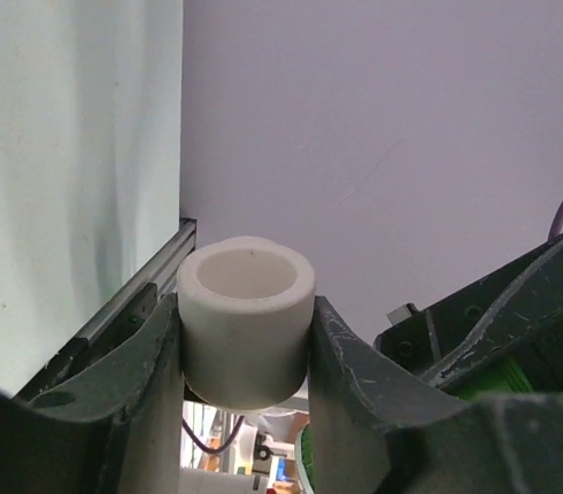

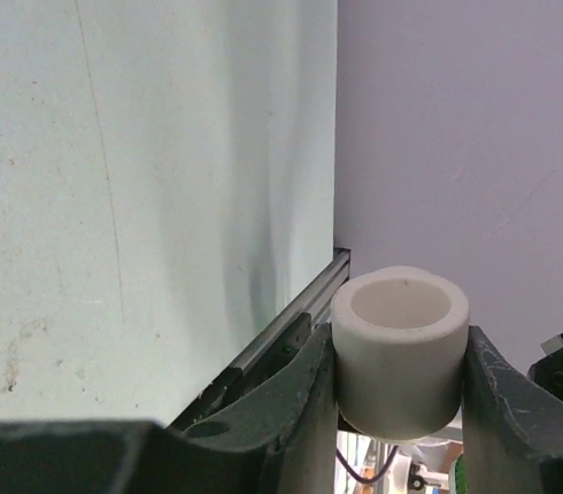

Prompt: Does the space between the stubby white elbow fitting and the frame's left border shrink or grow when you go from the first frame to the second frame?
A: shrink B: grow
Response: B

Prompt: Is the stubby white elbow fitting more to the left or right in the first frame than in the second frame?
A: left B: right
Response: A

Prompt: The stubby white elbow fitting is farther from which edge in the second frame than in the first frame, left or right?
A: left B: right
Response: A

